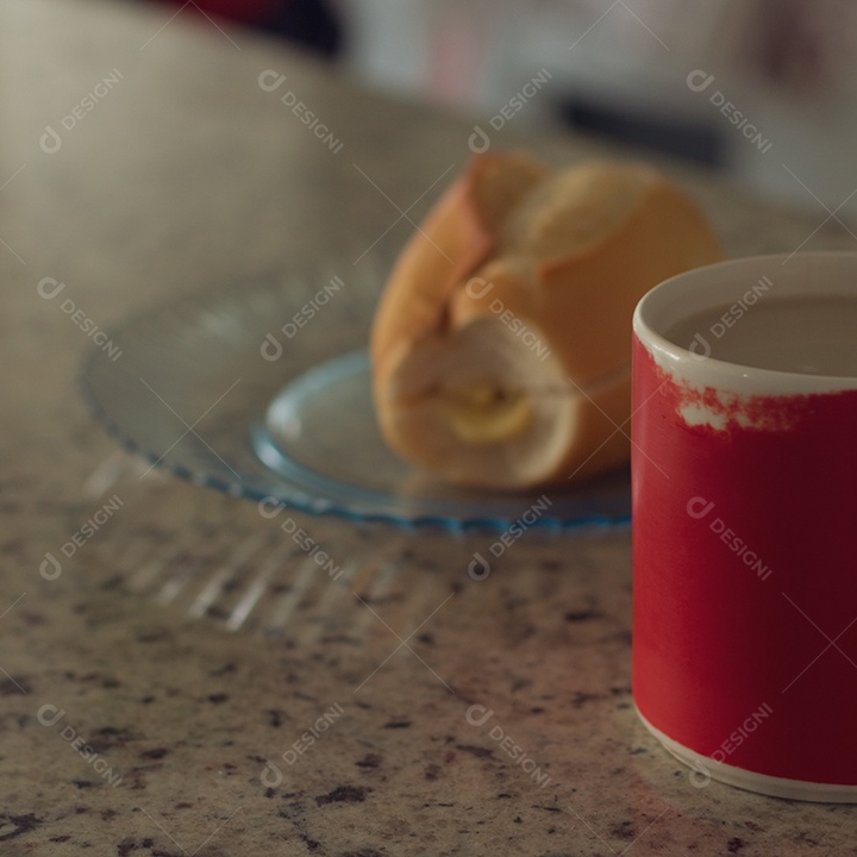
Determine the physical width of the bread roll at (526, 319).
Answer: Somewhere near 2.7 inches.
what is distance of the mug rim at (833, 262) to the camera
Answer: Somewhere near 18.7 inches.
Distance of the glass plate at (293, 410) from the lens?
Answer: Somewhere near 24.0 inches.
